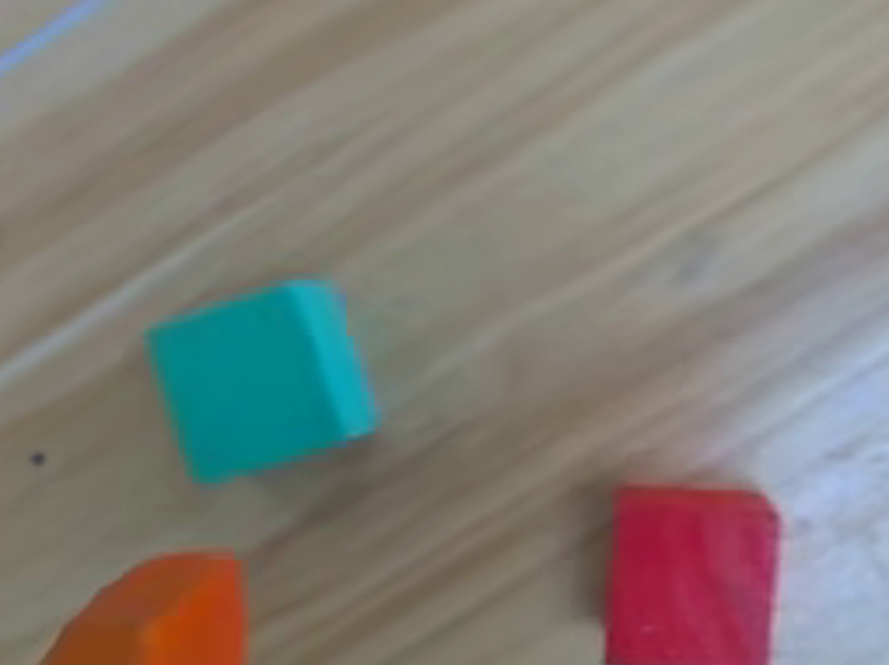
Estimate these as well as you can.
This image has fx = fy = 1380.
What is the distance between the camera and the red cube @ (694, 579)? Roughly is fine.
around 33 cm
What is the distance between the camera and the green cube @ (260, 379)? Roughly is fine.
around 33 cm
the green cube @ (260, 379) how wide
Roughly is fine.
around 5 cm
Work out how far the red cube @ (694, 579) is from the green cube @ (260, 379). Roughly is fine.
around 11 cm
